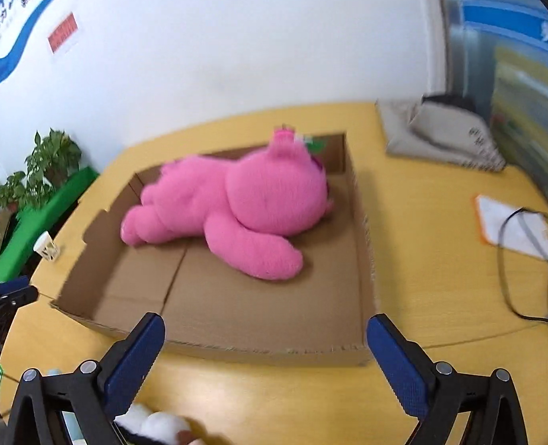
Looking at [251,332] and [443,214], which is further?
[443,214]

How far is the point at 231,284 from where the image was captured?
312 millimetres

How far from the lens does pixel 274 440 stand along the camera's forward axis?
0.559 feet

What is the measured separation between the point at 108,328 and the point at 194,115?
2.813 ft

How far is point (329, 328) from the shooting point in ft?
0.805

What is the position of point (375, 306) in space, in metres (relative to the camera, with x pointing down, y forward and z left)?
(0.066, 0.178, -0.083)

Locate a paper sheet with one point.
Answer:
(516,228)

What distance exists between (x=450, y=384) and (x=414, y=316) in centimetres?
21.8

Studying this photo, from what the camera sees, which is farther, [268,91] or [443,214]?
[268,91]

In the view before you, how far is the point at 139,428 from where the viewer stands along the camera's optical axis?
0.155 meters

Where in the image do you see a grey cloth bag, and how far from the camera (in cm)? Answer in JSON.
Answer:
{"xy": [441, 136], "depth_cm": 42.5}

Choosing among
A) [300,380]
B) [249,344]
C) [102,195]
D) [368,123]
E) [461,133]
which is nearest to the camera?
[300,380]

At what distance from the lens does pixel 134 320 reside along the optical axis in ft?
0.977

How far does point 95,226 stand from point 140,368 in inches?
16.04

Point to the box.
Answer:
(361, 287)

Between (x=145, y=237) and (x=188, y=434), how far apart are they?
0.313m

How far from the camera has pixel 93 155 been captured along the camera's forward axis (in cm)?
101.4

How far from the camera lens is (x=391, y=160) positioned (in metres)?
0.456

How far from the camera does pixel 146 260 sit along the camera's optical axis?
382 mm

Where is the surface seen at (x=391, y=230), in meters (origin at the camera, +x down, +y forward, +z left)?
(0.009, 0.330, -0.172)
